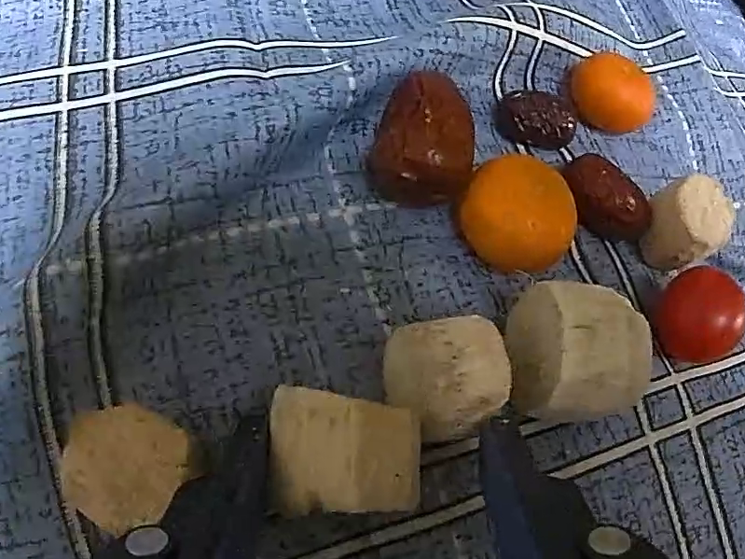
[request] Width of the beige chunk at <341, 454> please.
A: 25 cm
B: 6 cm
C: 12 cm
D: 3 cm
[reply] D
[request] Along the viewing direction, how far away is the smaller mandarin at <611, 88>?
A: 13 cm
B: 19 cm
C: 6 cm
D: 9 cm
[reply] B
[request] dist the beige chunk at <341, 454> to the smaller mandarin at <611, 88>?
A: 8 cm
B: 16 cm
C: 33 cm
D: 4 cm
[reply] B
